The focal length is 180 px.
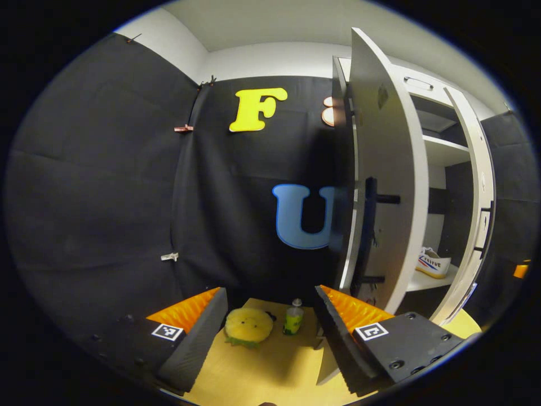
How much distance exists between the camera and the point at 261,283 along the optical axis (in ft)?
2.619

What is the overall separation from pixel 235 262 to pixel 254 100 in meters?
0.929

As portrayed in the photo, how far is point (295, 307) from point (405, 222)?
22.37 inches

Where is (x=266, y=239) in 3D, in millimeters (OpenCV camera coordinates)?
(-19, 184, 789)

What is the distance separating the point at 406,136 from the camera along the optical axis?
0.130m

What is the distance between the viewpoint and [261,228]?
791mm

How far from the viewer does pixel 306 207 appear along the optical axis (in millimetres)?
756

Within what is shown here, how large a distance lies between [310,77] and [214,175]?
0.804 m

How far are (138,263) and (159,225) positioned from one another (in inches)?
8.34

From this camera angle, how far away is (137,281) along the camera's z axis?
516 mm

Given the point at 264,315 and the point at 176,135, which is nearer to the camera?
the point at 264,315

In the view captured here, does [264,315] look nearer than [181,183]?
Yes

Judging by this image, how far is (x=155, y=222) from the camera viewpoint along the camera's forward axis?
2.125ft

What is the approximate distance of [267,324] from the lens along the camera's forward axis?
53.7 cm

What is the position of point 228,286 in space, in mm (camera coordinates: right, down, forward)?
(-212, 480, 809)

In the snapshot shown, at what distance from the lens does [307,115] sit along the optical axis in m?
0.754

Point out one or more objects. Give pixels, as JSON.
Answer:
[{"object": "shoe", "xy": [433, 264]}]

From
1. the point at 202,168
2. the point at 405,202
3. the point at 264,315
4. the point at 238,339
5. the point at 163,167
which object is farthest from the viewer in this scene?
the point at 202,168
